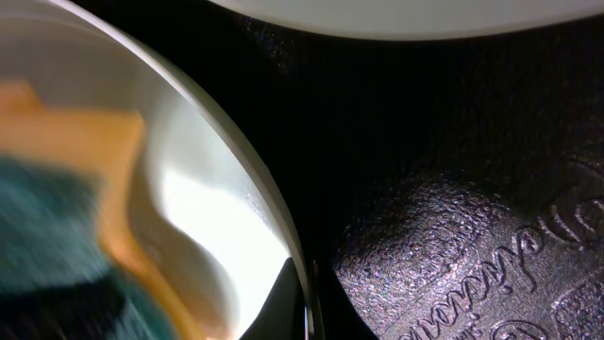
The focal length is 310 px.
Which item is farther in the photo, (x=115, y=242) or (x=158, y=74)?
(x=115, y=242)

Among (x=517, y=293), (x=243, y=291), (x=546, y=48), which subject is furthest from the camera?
(x=243, y=291)

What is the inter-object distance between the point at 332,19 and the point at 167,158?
0.07 metres

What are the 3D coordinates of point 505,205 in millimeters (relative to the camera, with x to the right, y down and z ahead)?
(53, 9, 78)

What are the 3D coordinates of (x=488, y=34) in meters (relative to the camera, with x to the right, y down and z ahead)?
(0.041, -0.029, 0.065)

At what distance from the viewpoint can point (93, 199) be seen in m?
0.12

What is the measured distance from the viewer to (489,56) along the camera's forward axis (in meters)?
0.07

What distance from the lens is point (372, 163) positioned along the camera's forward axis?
0.08m

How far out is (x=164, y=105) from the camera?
93 millimetres

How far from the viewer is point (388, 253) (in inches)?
3.65

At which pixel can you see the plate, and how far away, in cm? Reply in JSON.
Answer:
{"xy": [217, 208], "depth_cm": 10.1}

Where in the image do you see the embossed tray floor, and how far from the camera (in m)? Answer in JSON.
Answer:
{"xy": [453, 189], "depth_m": 0.080}

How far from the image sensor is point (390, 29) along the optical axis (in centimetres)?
6.9

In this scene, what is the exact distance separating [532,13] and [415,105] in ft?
0.09

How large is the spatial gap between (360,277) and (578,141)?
0.07 m

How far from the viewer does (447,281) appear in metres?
0.09

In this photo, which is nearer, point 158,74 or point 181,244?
point 158,74

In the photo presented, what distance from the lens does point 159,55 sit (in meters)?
0.09
